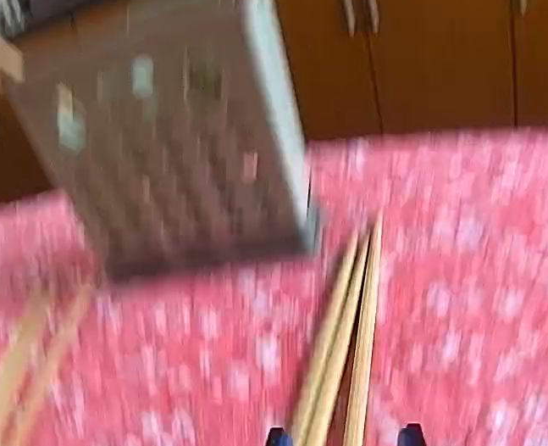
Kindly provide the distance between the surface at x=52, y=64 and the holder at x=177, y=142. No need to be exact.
7 cm
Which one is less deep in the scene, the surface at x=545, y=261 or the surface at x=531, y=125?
The surface at x=545, y=261
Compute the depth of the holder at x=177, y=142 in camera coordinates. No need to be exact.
24 cm
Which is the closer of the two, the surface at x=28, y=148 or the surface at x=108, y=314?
The surface at x=108, y=314
